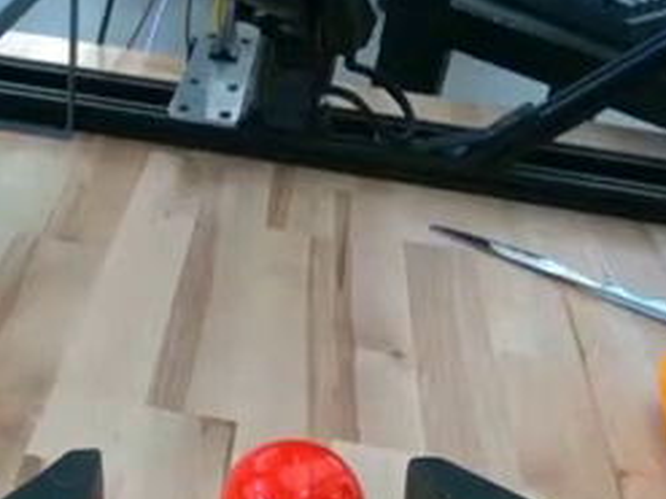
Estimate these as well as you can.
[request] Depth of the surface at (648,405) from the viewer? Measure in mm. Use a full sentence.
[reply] Looking through the camera, the surface at (648,405) is about 474 millimeters away.
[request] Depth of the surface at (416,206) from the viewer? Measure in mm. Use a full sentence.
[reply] Looking through the camera, the surface at (416,206) is about 618 millimeters away.
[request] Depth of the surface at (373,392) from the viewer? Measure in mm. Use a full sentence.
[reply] Looking through the camera, the surface at (373,392) is about 437 millimeters away.
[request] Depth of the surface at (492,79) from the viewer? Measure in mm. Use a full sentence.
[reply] Looking through the camera, the surface at (492,79) is about 914 millimeters away.
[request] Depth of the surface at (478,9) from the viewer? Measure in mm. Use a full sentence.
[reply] Looking through the camera, the surface at (478,9) is about 859 millimeters away.
